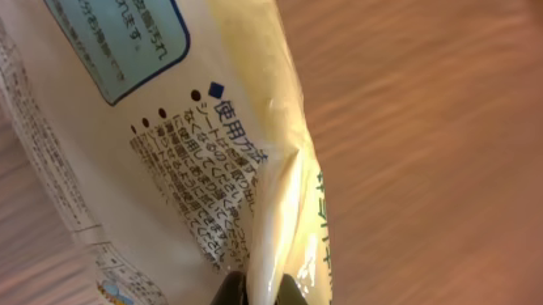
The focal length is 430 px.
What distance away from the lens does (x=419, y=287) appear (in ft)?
1.052

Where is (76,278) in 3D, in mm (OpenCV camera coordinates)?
(-99, 64, 214)

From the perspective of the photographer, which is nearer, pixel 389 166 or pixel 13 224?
pixel 13 224

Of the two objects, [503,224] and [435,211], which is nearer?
[435,211]

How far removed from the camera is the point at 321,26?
237 millimetres

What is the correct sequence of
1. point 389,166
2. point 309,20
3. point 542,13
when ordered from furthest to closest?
point 542,13 > point 389,166 > point 309,20

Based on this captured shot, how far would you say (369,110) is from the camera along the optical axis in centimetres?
26.4

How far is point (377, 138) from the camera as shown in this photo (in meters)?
0.272

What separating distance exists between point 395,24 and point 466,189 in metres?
0.139

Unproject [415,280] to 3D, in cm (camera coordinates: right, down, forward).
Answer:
(10.6, 9.4, 31.8)

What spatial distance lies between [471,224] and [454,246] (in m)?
0.022

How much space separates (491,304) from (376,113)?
21.6 centimetres

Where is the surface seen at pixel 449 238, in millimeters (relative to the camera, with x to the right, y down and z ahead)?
(133, 64, 322)

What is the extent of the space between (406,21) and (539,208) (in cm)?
21.5

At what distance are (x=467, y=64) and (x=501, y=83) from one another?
0.124ft

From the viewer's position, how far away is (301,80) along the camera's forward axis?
24.0 centimetres

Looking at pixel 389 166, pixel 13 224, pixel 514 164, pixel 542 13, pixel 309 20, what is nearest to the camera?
pixel 13 224

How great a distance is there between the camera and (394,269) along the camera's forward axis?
30.6cm

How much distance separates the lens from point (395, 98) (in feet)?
0.886

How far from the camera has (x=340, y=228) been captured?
0.277 meters

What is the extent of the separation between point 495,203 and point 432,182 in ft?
0.236

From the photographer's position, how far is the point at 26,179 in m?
0.193
